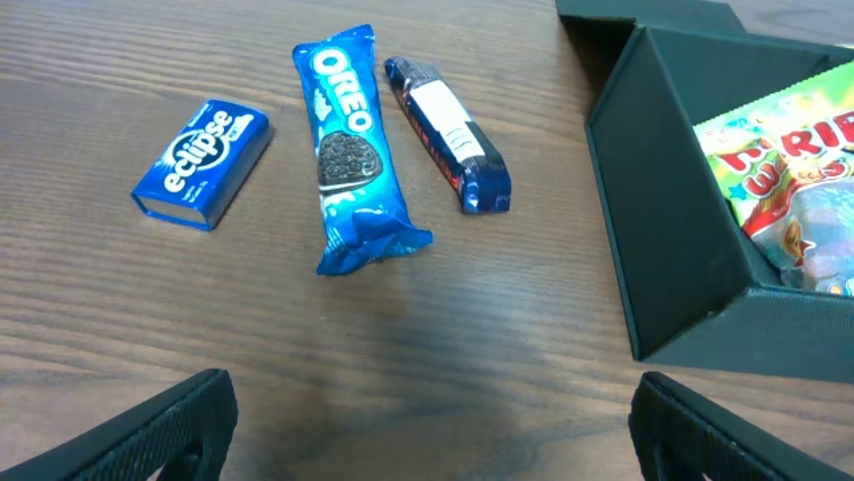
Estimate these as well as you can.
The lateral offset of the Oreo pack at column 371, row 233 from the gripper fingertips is 2.7 cm to the left.
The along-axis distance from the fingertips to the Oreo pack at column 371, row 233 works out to 11.4 cm.
